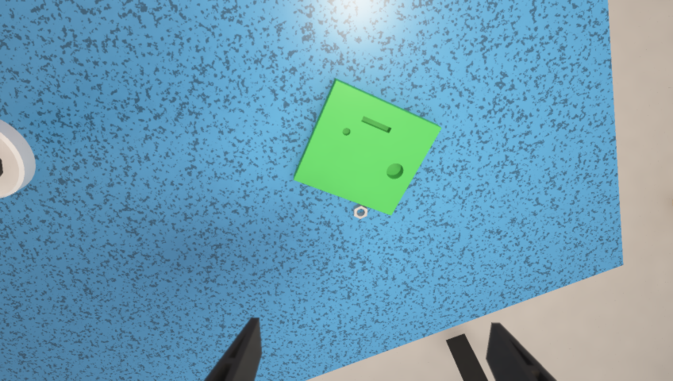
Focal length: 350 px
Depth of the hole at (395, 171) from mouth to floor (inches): 0.4
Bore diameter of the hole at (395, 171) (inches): 0.8
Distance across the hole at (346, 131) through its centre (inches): 0.3
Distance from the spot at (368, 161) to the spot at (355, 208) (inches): 2.6
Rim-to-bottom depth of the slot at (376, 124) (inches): 0.4
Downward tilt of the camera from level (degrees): 63
